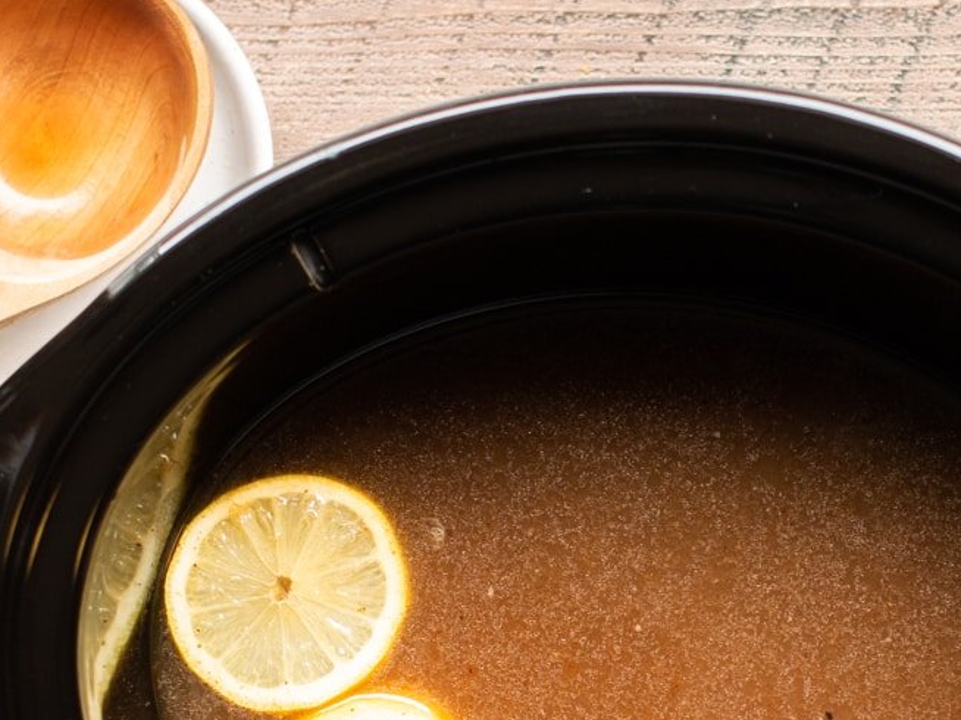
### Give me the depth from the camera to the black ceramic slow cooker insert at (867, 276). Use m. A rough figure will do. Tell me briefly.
0.56 m from the camera.

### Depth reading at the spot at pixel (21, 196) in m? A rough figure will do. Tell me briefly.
0.60 m from the camera.

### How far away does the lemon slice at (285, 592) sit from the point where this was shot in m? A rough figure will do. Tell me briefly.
It's roughly 0.60 m from the lens.

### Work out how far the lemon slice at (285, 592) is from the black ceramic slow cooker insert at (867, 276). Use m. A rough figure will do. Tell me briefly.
Around 0.17 m.

